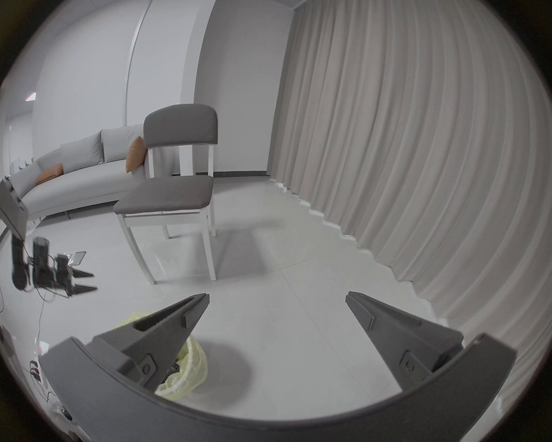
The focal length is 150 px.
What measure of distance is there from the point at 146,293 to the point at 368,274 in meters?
1.29

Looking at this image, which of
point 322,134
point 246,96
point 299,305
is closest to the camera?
point 299,305

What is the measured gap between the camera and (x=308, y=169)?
5.004 ft

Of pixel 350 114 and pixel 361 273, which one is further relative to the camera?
pixel 350 114

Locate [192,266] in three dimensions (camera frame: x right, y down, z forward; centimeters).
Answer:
(-46.3, 25.5, 74.8)

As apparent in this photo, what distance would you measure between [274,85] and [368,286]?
8.480ft

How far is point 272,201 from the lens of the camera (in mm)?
1626

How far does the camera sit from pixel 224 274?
0.75 metres

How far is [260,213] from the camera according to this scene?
1.36 meters

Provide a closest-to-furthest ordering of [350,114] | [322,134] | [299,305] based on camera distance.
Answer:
[299,305] → [350,114] → [322,134]

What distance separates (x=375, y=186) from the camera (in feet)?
3.16

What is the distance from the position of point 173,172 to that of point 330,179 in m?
1.91

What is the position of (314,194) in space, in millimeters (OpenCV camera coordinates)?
(388, -261, 1447)

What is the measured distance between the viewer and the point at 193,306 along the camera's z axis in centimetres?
7.0

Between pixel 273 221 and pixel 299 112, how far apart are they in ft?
4.22

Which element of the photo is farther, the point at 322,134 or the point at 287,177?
the point at 287,177

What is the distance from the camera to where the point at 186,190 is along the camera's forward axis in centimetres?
54.2

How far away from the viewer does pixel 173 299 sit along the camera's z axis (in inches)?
22.33

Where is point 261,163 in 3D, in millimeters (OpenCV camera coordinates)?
(-221, -914, 2299)

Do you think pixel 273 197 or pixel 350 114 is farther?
pixel 273 197

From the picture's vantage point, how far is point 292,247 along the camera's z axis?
1.02 metres

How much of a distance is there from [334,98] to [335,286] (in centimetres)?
155.7

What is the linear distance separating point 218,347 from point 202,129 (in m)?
0.97
